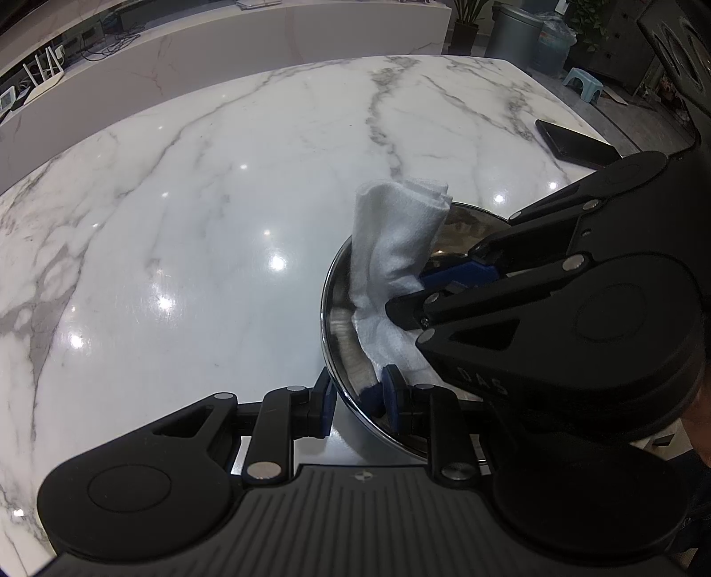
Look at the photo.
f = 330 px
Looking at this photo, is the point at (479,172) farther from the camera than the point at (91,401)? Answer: yes
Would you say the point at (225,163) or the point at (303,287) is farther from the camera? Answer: the point at (225,163)
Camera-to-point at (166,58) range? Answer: around 83.7 cm
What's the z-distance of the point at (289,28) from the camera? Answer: around 96.8 cm
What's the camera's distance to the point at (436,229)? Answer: around 13.3 cm
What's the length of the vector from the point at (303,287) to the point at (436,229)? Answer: around 11.1 cm
